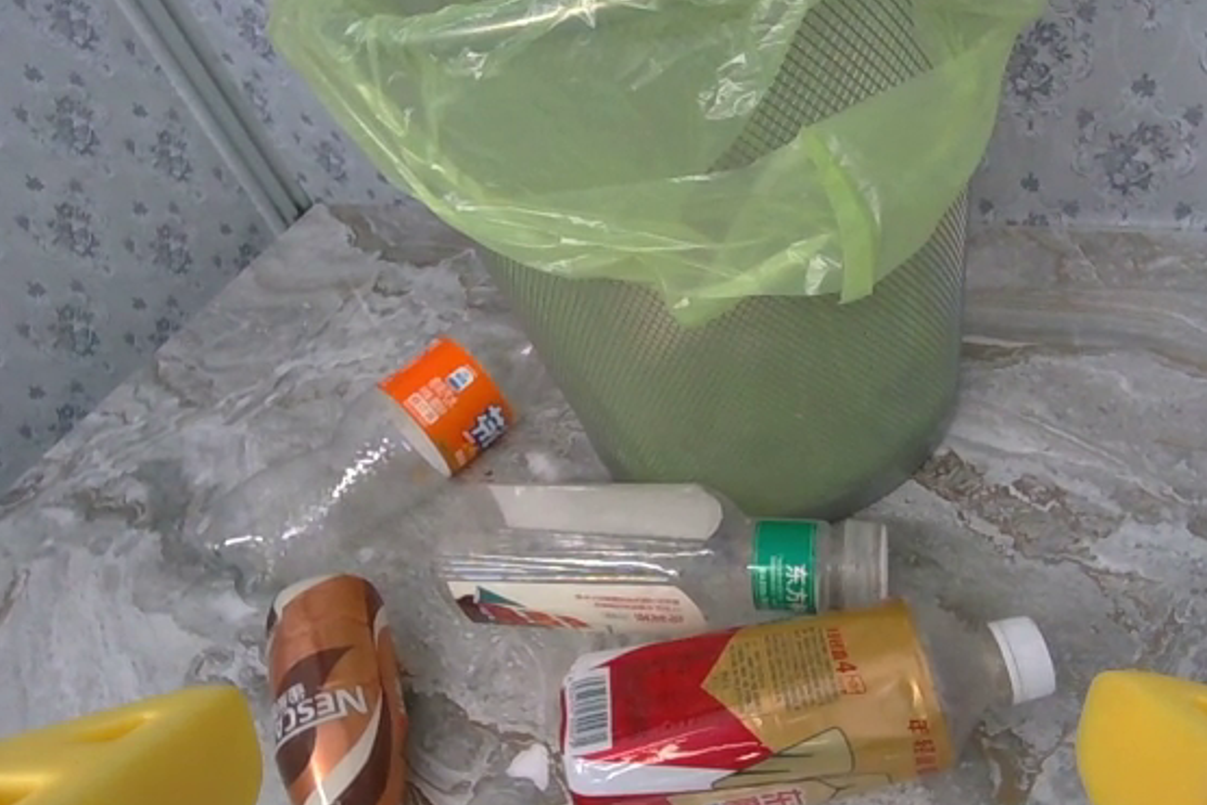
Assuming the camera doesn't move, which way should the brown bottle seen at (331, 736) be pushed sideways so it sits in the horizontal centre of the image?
Right

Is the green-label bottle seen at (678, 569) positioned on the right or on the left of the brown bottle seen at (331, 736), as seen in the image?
Right

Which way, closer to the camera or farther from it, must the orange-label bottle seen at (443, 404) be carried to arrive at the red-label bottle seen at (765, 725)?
Closer

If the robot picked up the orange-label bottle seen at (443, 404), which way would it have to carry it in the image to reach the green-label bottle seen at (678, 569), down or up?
Down

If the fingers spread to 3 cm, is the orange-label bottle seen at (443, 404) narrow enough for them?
Nope

